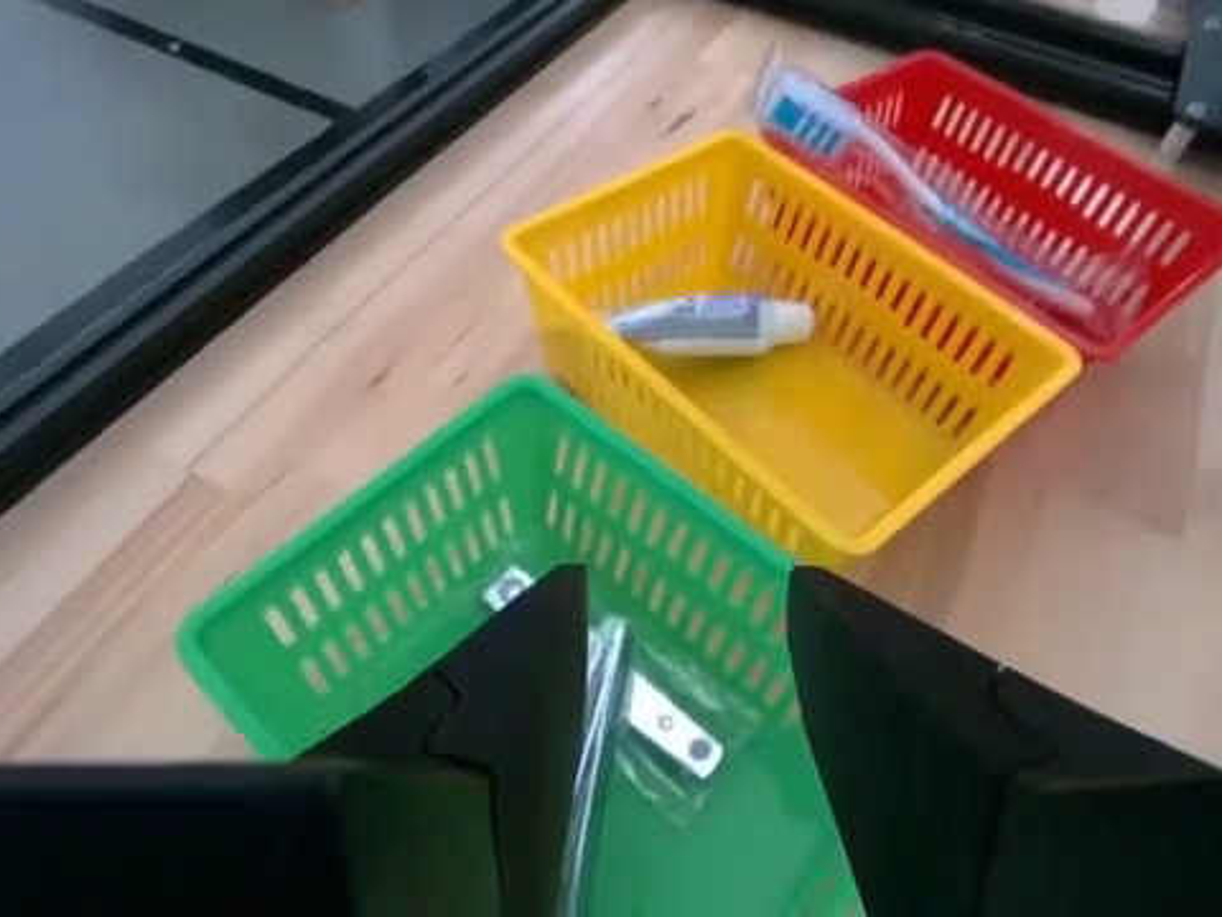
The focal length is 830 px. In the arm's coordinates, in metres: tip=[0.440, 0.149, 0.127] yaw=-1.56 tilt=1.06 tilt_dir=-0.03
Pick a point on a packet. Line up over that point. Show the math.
Packet: pixel (650, 727)
Going straight down, the gripper lands at: (625, 872)
Error right in the image ≈ 0.005 m
Error up in the image ≈ 0.034 m
Image right, in the arm's axes = (cos(yaw), sin(yaw)) = (cos(-1.56), sin(-1.56)) = (0.011, -1.000)
Image up, in the arm's axes = (-sin(yaw), cos(yaw)) = (1.000, 0.011)
Move = error right × image right + error up × image up = 0.005 × (0.011, -1.000) + 0.034 × (1.000, 0.011) = (0.034, -0.005) m
New position = tip + move = (0.440, 0.149) + (0.034, -0.005) = (0.474, 0.144) m
Distance to move = √(0.034² + (-0.005)²) = 0.034 m
Lined up before the move (within 0.02 m)? 0.034 ≥ 0.02, so no
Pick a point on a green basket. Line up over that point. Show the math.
Green basket: pixel (395, 574)
Going straight down, the gripper lands at: (625, 872)
Error right in the image ≈ -0.064 m
Error up in the image ≈ 0.066 m
Image right, in the arm's axes = (cos(yaw), sin(yaw)) = (cos(-1.56), sin(-1.56)) = (0.011, -1.000)
Image up, in the arm's axes = (-sin(yaw), cos(yaw)) = (1.000, 0.011)
Move = error right × image right + error up × image up = -0.064 × (0.011, -1.000) + 0.066 × (1.000, 0.011) = (0.065, 0.065) m
New position = tip + move = (0.440, 0.149) + (0.065, 0.065) = (0.505, 0.214) m
Distance to move = √(0.065² + 0.065²) = 0.092 m
Lined up before the move (within 0.02 m)? 0.092 ≥ 0.02, so no
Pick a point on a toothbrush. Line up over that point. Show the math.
Toothbrush: pixel (915, 187)
Going straight down, the gripper lands at: (625, 872)
Error right in the image ≈ 0.102 m
Error up in the image ≈ 0.215 m
Image right, in the arm's axes = (cos(yaw), sin(yaw)) = (cos(-1.56), sin(-1.56)) = (0.011, -1.000)
Image up, in the arm's axes = (-sin(yaw), cos(yaw)) = (1.000, 0.011)
Move = error right × image right + error up × image up = 0.102 × (0.011, -1.000) + 0.215 × (1.000, 0.011) = (0.216, -0.100) m
New position = tip + move = (0.440, 0.149) + (0.216, -0.100) = (0.656, 0.049) m
Distance to move = √(0.216² + (-0.100)²) = 0.238 m
Lined up before the move (within 0.02 m)? 0.238 ≥ 0.02, so no
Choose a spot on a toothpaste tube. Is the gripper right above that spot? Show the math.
Toothpaste tube: pixel (716, 322)
Going straight down, the gripper lands at: (625, 872)
Error right in the image ≈ 0.030 m
Error up in the image ≈ 0.170 m
Image right, in the arm's axes = (cos(yaw), sin(yaw)) = (cos(-1.56), sin(-1.56)) = (0.011, -1.000)
Image up, in the arm's axes = (-sin(yaw), cos(yaw)) = (1.000, 0.011)
Move = error right × image right + error up × image up = 0.030 × (0.011, -1.000) + 0.170 × (1.000, 0.011) = (0.170, -0.028) m
New position = tip + move = (0.440, 0.149) + (0.170, -0.028) = (0.610, 0.121) m
Distance to move = √(0.170² + (-0.028)²) = 0.172 m
Lined up (within 0.02 m)? 0.172 ≥ 0.02, so no
